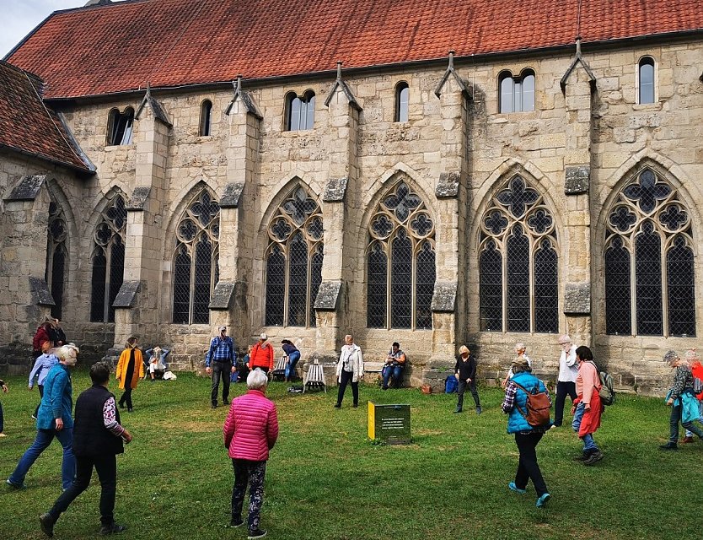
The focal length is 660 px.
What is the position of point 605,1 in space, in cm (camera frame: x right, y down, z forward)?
(715, -755, 1844)

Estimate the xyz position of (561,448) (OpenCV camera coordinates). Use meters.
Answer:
(3.27, 2.77, 10.19)

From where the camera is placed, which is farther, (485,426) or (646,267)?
(646,267)

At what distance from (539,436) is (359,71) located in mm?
14133

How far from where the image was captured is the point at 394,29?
66.6 ft

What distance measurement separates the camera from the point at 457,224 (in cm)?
1708

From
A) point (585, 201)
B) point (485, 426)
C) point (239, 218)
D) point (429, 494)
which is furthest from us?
point (239, 218)

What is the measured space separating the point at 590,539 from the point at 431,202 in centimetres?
1281

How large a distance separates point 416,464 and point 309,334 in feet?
34.3

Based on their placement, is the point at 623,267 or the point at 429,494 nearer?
the point at 429,494

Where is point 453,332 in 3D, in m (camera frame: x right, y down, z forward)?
(2.56, 1.58, 16.52)

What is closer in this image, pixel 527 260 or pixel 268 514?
pixel 268 514

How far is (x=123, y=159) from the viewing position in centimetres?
2173

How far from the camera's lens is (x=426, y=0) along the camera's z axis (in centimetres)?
2120

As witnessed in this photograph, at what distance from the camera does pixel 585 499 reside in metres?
7.64

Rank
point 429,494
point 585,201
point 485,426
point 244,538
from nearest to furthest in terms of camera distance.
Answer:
1. point 244,538
2. point 429,494
3. point 485,426
4. point 585,201

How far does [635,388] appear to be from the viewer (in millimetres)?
15922

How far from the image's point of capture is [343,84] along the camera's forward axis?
18.8m

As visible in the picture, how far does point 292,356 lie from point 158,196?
703 cm

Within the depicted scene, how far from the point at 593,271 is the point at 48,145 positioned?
55.1 feet

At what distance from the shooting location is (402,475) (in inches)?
337

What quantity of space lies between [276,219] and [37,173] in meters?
7.71

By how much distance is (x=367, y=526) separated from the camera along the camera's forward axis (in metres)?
6.68
